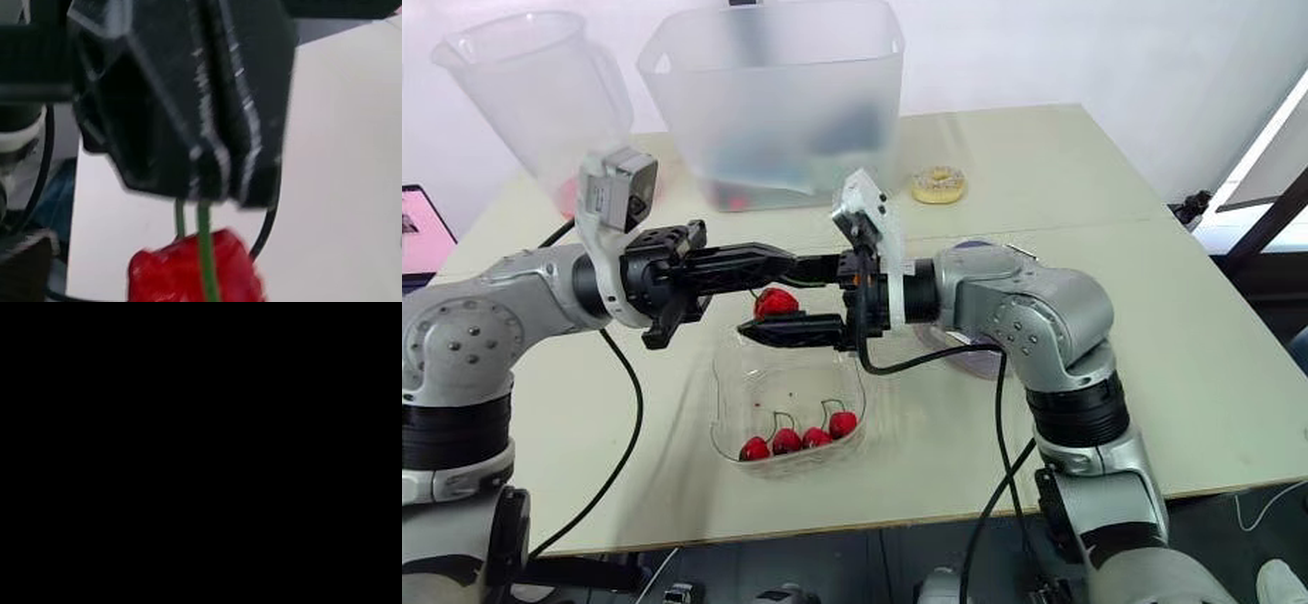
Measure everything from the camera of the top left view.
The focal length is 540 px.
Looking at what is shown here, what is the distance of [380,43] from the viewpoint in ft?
2.038

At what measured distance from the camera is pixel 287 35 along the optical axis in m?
0.087

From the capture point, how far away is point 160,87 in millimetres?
77

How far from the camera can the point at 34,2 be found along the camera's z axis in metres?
0.131

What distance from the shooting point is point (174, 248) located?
103 millimetres

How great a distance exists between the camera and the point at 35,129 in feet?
0.912

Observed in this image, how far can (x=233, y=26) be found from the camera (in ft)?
0.274

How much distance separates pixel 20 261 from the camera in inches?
3.17
